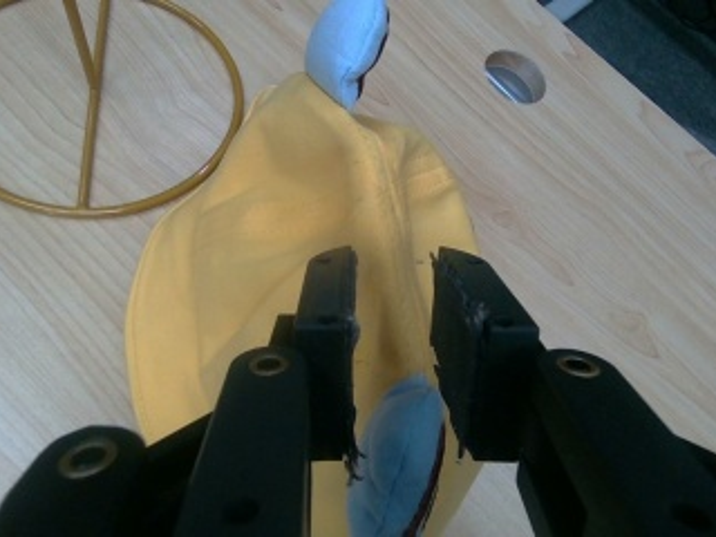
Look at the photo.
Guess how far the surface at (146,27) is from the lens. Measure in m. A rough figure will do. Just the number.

0.29

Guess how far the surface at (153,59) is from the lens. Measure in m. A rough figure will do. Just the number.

0.29

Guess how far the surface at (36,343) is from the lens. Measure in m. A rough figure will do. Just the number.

0.22

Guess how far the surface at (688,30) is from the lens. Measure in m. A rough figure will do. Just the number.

1.48

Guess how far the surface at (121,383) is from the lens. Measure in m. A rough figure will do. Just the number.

0.22

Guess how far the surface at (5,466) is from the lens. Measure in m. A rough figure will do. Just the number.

0.20

